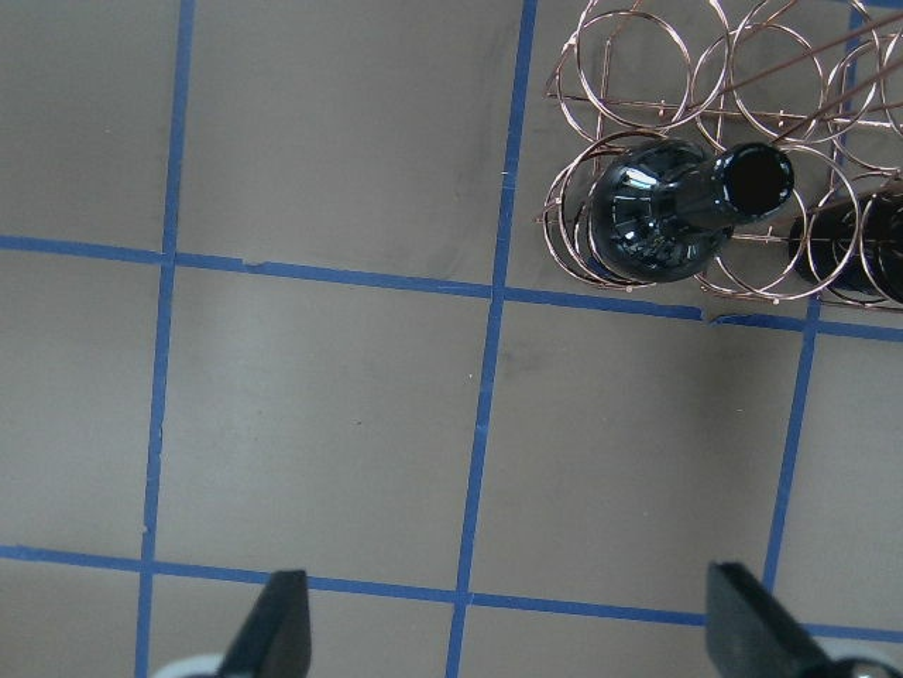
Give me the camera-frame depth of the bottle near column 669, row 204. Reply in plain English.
The image puts the bottle near column 669, row 204 at a depth of 291mm.
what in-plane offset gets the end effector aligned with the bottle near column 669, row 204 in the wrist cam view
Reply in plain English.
In the wrist camera view, aligning the jaws with the bottle near column 669, row 204 takes a move of 83mm to the right and 106mm up.
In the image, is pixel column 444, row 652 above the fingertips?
No.
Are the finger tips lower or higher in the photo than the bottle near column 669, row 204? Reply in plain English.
The finger tips are lower in the photo.
